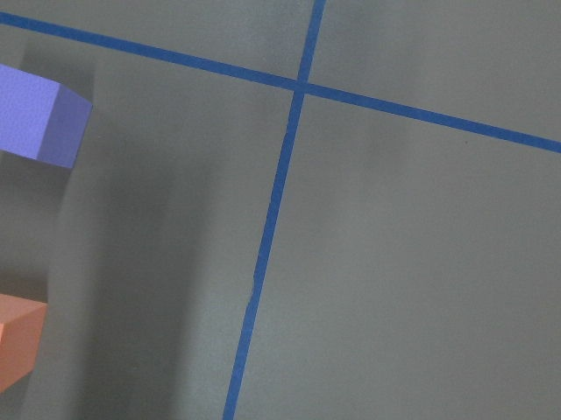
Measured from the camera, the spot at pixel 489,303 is 38.3 centimeters away.
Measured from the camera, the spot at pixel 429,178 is 38.0 centimeters away.
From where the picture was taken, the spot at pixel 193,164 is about 36.6 centimeters away.
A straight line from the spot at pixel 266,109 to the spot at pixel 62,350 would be 28.2 centimeters long.
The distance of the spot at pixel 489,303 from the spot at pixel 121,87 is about 39.5 centimeters.
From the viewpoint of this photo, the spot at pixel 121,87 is 36.2 centimeters away.
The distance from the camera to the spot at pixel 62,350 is 35.9 centimeters.
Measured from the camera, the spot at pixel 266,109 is 37.0 centimeters away.
